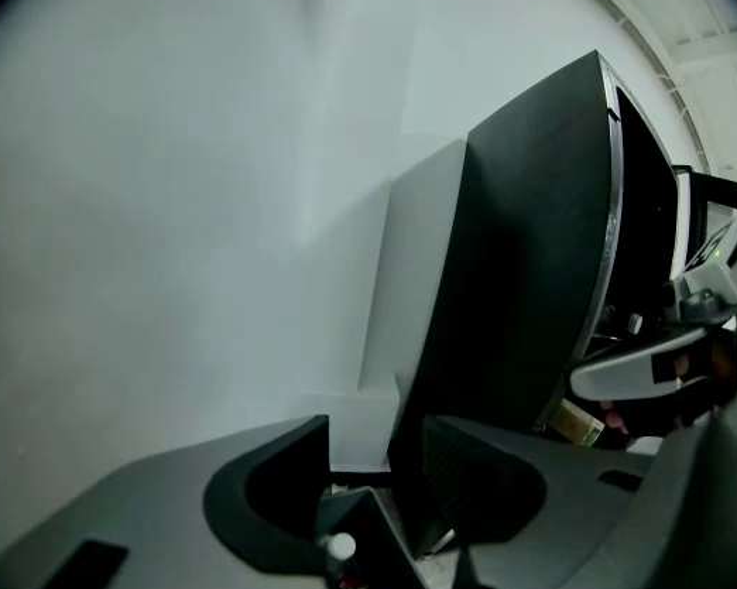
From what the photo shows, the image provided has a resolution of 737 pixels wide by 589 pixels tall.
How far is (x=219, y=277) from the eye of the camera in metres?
0.378

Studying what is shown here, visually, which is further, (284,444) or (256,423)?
(256,423)

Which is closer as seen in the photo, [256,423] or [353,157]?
[353,157]

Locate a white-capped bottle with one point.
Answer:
(339, 545)

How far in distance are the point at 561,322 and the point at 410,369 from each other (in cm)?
43.0

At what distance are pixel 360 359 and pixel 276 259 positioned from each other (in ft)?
0.904

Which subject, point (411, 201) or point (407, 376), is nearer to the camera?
point (411, 201)

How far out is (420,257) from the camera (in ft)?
1.639

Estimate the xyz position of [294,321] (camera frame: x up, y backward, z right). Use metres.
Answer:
(-0.053, -0.420, -0.152)

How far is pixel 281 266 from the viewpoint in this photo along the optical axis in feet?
1.289

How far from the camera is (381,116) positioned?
14.07 inches

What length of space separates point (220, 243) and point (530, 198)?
528 mm

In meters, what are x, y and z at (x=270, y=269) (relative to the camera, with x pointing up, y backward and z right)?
(0.051, -0.390, -0.188)

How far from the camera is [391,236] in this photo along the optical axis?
482mm

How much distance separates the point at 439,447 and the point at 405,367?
521mm

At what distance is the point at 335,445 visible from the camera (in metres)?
0.490

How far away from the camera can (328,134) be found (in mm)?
352

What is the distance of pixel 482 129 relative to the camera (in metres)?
0.375
